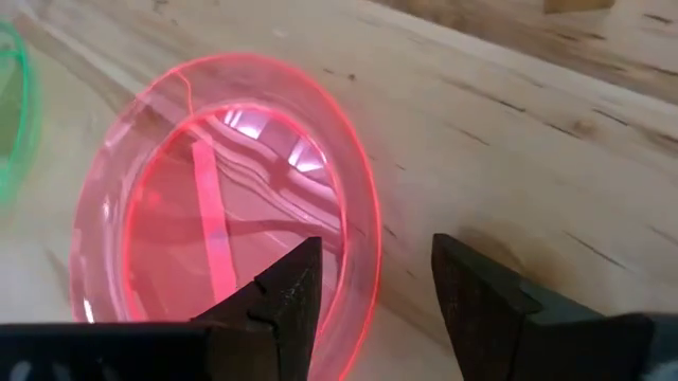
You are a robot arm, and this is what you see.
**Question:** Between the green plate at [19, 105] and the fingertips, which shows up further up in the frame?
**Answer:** the green plate at [19, 105]

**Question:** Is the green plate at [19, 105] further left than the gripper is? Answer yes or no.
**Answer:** yes

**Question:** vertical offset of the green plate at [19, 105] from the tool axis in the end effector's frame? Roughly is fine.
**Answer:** up 3 cm

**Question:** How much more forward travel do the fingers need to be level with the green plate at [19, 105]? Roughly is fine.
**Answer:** approximately 15 cm

